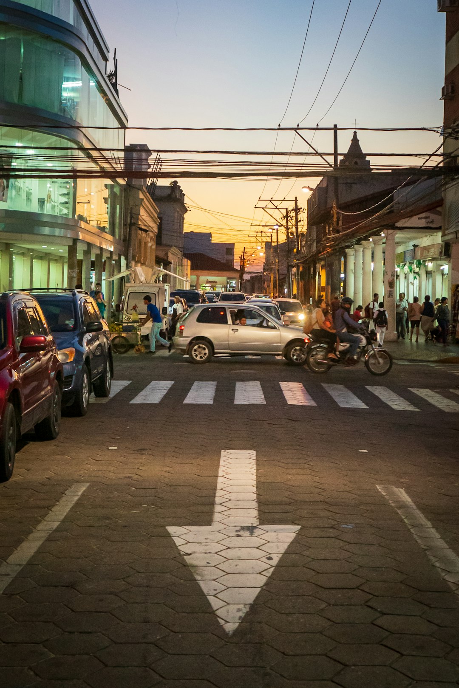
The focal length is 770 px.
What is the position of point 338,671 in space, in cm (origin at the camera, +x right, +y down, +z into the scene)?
(52, 157, 370)

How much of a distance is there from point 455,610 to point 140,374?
14.7 metres

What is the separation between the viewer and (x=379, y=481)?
776 cm

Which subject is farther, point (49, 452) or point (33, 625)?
point (49, 452)

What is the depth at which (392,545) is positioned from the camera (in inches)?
223

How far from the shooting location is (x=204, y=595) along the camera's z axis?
15.3ft

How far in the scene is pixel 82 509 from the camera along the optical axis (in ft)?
21.9

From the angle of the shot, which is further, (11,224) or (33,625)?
(11,224)

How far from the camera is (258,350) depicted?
2108cm

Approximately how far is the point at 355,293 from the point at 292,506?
37.9m

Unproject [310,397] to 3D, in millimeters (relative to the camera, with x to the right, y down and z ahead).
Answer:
(1521, 1004, 14391)

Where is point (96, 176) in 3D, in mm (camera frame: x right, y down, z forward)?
(-4071, -5139, 23609)

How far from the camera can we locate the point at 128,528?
6066 millimetres

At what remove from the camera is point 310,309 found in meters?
37.0

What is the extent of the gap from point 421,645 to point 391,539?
1882mm

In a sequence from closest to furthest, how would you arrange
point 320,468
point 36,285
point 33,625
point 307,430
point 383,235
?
point 33,625 → point 320,468 → point 307,430 → point 383,235 → point 36,285

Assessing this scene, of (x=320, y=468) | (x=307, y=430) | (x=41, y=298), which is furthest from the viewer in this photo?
(x=41, y=298)

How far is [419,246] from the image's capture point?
118 feet

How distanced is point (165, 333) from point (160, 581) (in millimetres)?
23647

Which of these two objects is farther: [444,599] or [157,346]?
[157,346]

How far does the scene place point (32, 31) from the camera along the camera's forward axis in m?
30.1

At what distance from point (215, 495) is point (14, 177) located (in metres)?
20.2

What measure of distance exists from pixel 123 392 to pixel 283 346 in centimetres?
691
